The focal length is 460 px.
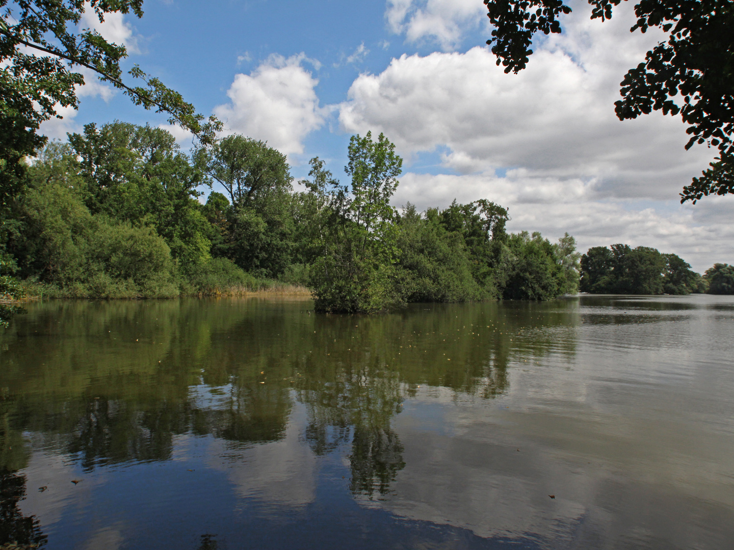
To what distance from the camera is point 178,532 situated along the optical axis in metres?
3.39

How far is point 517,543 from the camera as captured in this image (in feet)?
11.0

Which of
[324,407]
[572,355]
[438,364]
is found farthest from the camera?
[572,355]

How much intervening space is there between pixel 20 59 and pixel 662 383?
1568 cm

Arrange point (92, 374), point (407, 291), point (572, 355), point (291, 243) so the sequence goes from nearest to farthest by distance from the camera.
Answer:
point (92, 374)
point (572, 355)
point (407, 291)
point (291, 243)

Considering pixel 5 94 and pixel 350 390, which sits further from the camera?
pixel 5 94

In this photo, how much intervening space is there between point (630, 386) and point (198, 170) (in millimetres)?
47954

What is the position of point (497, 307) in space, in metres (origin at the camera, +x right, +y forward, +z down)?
(10.60, 37.19, 2.67)

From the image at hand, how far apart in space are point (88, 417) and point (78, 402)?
897 millimetres

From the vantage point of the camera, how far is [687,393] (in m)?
8.30

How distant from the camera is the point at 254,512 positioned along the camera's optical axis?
3698 mm

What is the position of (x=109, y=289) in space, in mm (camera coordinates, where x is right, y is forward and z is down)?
(-19883, 34815, 1077)

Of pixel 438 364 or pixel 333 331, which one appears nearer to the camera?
pixel 438 364

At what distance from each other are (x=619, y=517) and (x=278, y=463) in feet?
10.3

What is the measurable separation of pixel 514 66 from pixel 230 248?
5423 centimetres

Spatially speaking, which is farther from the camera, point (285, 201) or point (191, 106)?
point (285, 201)

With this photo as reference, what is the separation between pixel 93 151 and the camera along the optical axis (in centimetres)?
5115

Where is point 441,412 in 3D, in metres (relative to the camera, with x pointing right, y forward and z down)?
(1.07, 6.54, 1.98)

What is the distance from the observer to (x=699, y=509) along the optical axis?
401 centimetres

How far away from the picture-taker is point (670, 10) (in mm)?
3772

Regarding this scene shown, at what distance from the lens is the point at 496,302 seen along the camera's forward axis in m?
47.6

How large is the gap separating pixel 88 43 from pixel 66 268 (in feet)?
93.6

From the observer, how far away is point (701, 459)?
517 centimetres
